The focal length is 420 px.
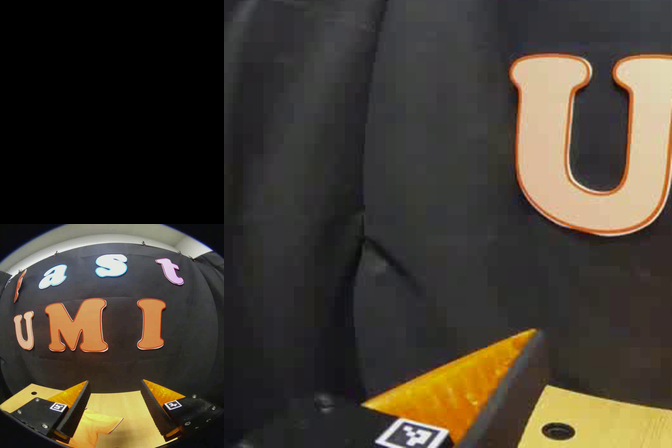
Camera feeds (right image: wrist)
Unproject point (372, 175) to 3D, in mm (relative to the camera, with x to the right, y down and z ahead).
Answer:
(-152, -98, 787)

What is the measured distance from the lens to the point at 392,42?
0.72 m

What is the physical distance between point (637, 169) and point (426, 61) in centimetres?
44.7

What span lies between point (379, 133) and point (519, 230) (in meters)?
0.34

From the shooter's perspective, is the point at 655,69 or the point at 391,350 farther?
the point at 391,350

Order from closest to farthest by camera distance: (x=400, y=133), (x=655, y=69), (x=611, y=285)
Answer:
(x=655, y=69) < (x=611, y=285) < (x=400, y=133)

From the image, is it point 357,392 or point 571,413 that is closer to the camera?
point 571,413

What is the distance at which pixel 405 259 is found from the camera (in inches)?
31.41

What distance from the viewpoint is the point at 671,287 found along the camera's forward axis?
55.3 cm

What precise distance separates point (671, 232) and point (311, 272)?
2.098 ft

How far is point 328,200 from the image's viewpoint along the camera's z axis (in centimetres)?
74.9

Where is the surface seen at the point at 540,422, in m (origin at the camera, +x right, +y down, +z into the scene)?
(0.116, 0.401, 0.647)

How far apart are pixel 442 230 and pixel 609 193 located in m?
0.32

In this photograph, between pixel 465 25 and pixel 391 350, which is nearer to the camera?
pixel 465 25

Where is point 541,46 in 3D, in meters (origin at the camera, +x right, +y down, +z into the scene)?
(0.139, -0.342, 0.626)

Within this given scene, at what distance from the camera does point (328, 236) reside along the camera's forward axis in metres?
0.76

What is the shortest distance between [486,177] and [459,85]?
0.639 feet

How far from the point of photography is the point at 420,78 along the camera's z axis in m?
0.72

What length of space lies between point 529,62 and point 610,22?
162 millimetres

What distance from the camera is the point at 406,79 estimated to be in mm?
730

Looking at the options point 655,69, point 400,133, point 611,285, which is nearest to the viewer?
point 655,69

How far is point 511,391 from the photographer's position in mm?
117

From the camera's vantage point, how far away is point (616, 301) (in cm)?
63.2
